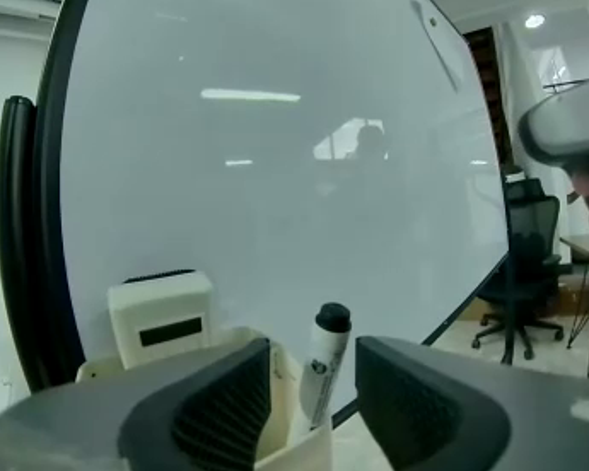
- how far behind the black-capped marker near (321,360), depth-wise, is pixel (448,5)?
- Around 141.1 cm, I think.
- Does pixel (420,181) lie beyond 50 cm of the camera? True or false?
- False.
- distance from camera to pixel (519,57)?
- Estimated at 159.2 cm.
- I'd like the distance from the camera to pixel (159,57).
- I'd estimate 15.8 cm.
- How far is pixel (448,5) to the black-capped marker near (321,360)?
- Best guess: 282.2 cm.
- Give me the range from the camera to pixel (489,84).
- Around 218.0 cm.
- Say which is more distant from the camera: pixel (226,103) or pixel (156,157).
- Pixel (226,103), it's more distant.
